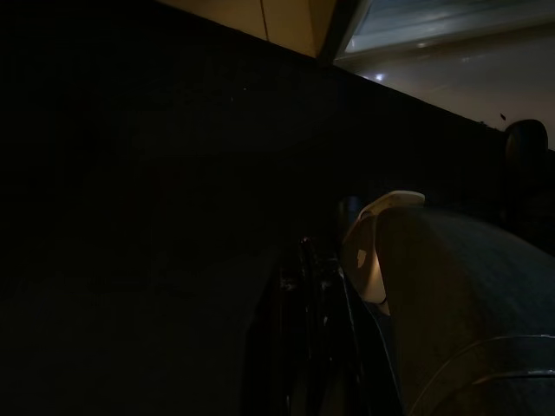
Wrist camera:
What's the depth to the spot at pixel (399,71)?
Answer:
58.9 centimeters.
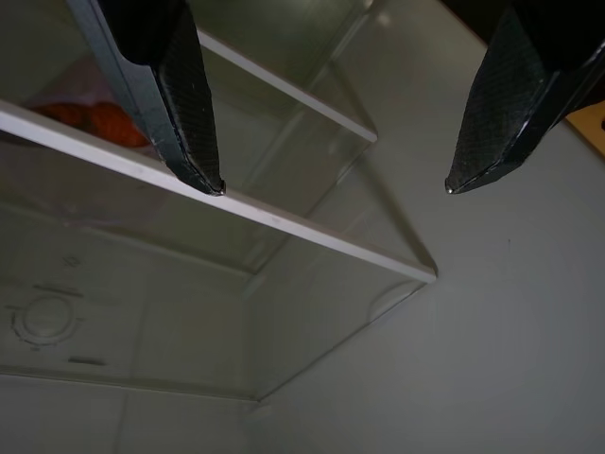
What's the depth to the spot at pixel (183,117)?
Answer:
7.7 centimeters.
